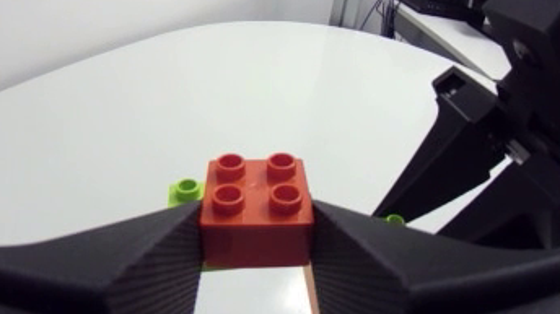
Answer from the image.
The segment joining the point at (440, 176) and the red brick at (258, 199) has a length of 112 millimeters.
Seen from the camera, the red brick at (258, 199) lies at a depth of 108 millimeters.
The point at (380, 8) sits 1347 millimeters from the camera.
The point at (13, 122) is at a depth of 406 millimeters.
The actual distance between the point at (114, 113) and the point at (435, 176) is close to 424 millimeters.
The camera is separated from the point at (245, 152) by 447 millimeters.
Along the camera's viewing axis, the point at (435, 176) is 176 millimeters out.
